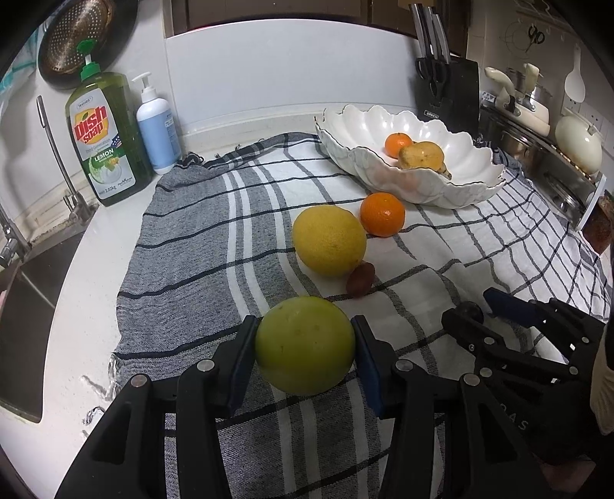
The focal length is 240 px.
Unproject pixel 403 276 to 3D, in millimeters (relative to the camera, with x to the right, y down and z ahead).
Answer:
(86, 13, 193)

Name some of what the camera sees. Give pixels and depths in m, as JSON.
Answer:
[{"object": "scalloped white ceramic bowl", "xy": [357, 154], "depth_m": 0.218}, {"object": "round green fruit", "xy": [304, 346], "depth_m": 0.086}, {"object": "checked grey-and-white cloth", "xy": [184, 246], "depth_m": 0.220}, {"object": "large yellow citrus", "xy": [329, 240], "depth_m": 0.162}]

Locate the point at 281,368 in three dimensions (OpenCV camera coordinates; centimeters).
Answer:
(-0.9, 4.2, 8.6)

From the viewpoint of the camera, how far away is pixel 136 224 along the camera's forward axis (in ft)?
0.840

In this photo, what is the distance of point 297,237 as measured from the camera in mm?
175

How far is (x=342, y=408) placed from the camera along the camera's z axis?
0.126 metres

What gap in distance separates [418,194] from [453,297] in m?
0.111

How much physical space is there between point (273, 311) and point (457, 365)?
0.478ft

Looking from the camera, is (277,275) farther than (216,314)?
Yes

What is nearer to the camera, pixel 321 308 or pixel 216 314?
pixel 321 308

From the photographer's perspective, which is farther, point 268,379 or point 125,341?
point 125,341

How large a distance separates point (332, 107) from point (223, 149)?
0.235m

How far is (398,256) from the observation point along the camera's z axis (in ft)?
0.685

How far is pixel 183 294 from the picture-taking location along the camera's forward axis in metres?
0.183

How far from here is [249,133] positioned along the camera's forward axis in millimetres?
392

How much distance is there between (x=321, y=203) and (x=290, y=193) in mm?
42

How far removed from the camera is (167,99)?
29.7cm

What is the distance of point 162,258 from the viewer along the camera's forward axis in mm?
208
